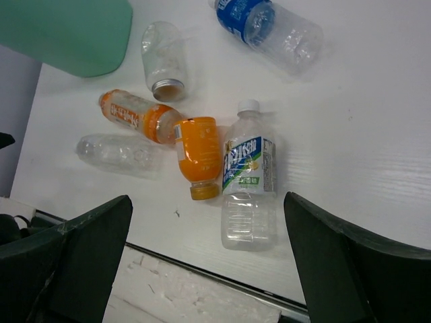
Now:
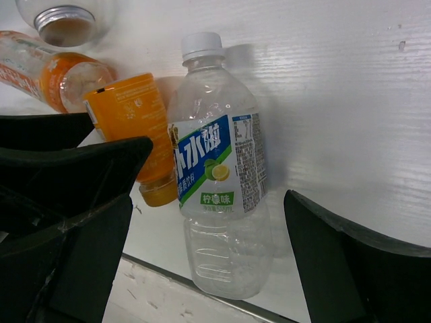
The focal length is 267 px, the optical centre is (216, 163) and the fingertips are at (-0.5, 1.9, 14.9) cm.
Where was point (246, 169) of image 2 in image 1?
[267, 168]
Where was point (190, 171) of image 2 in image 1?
[235, 165]
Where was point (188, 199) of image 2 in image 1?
[231, 182]
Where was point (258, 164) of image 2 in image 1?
[273, 171]
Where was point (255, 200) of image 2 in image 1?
[269, 188]
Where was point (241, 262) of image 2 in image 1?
[258, 224]
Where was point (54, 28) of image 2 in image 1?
[161, 90]
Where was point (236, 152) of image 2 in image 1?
[263, 156]
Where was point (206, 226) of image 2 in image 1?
[239, 199]
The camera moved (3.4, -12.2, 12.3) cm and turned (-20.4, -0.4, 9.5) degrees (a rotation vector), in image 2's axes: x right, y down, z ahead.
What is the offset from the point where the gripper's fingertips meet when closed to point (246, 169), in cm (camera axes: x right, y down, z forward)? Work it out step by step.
In image 1: (267, 168)
Lens distortion: small
Corrected for the turn = (267, 168) rotated by (20.4, 0.4, -9.5) degrees = (264, 60)
Shift in y = 60 - 169 = -109 px
Pixels from centre = 60 - 163 = -103 px
Depth = (focal length * move down - pixels from centre * move ahead) / shift = (267 * (-12.2) - (-103) * 12.3) / (-109) = (-3257.4 - (-1266.9)) / (-109) = -1990.5 / (-109) = 18.3 cm
Right of the camera = (x - centre x) * depth / focal length = (246 - 216) * 18.3 / 267 = 2.1 cm
Down from the camera = (y - centre y) * depth / focal length = (169 - 163) * 18.3 / 267 = 0.4 cm
Offset = (right, down, depth) - fingertips = (2.1, 0.4, 18.3) - (-0.5, 1.9, 14.9) = (2.6, -1.5, 3.4) cm
If I closed now, would that point be between the fingertips? no
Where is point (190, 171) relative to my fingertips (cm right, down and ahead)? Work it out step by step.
In image 1: (235, 165)
Lens distortion: small
Corrected for the turn = (235, 165) rotated by (20.4, 0.4, -9.5) degrees = (230, 63)
Shift in y = 63 - 171 = -108 px
Pixels from centre = 63 - 163 = -100 px
Depth = (focal length * move down - pixels from centre * move ahead) / shift = (267 * (-12.2) - (-100) * 12.3) / (-108) = (-3257.4 - (-1230)) / (-108) = -2027.4 / (-108) = 18.8 cm
Right of the camera = (x - centre x) * depth / focal length = (190 - 216) * 18.8 / 267 = -1.8 cm
Down from the camera = (y - centre y) * depth / focal length = (171 - 163) * 18.8 / 267 = 0.6 cm
Offset = (right, down, depth) - fingertips = (-1.8, 0.6, 18.8) - (-0.5, 1.9, 14.9) = (-1.3, -1.3, 3.9) cm
If I closed now, would that point be between the fingertips? no
